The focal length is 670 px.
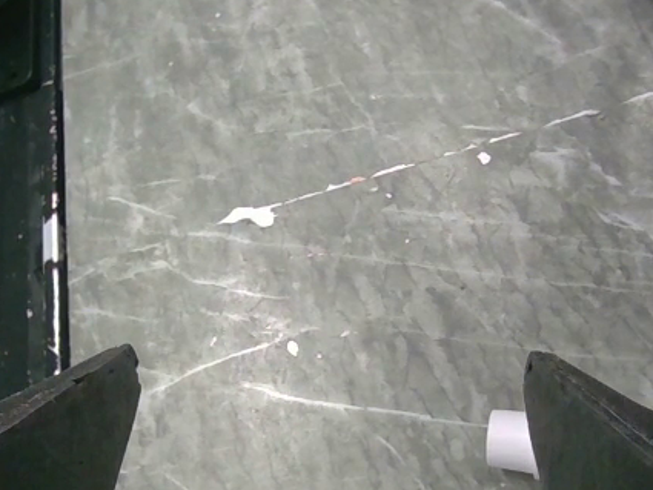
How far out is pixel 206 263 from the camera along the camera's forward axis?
383 millimetres

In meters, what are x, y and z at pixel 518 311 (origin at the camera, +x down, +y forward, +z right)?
(0.032, 0.321, 0.094)

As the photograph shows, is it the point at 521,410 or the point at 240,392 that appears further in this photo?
the point at 240,392

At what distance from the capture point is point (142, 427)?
1.172 feet

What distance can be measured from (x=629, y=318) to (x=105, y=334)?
282 millimetres

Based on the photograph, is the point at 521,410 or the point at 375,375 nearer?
the point at 521,410

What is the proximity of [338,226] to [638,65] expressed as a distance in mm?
180

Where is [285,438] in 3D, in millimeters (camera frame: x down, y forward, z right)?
(98, 332, -21)

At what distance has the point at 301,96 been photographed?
40.6 centimetres

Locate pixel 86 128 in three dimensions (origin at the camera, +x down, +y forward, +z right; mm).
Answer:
(-76, 449, -157)

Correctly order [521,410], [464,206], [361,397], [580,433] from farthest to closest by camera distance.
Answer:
[464,206], [361,397], [521,410], [580,433]

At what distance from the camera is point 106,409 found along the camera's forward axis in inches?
5.16

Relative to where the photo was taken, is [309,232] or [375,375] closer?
[375,375]

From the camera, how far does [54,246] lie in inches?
16.51

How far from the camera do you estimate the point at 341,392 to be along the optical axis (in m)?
0.332

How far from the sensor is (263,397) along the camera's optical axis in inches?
13.52

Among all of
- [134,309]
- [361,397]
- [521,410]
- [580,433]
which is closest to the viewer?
[580,433]

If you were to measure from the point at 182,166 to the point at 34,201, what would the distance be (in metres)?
0.104

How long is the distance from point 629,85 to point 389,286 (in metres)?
0.164

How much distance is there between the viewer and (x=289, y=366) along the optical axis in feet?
1.133

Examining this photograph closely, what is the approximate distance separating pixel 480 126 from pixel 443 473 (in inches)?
7.22

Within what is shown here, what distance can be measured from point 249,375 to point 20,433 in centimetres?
25.5

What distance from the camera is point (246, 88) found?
420 millimetres
